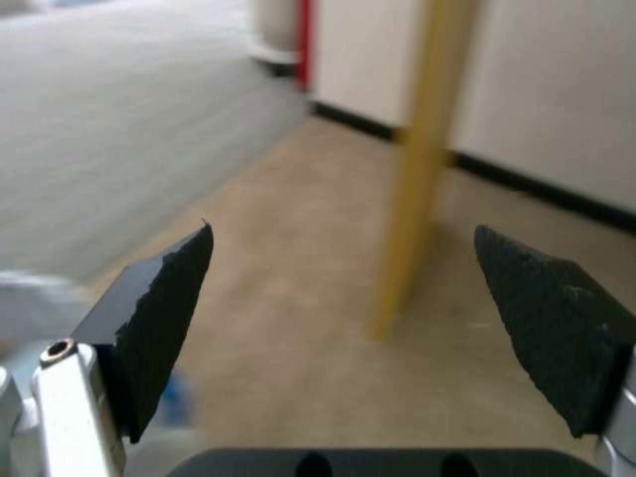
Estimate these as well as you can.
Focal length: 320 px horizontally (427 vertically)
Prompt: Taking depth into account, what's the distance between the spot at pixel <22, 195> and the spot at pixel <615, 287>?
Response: 1447mm.

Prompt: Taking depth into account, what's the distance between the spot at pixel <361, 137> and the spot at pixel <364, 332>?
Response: 665mm.

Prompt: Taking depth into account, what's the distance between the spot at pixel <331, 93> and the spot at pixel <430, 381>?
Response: 774mm.

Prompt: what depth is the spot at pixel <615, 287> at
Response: 727mm.

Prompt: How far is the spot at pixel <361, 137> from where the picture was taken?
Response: 1135mm.

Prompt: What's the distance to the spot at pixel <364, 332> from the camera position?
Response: 607mm.

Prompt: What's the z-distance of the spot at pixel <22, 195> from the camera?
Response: 811mm.

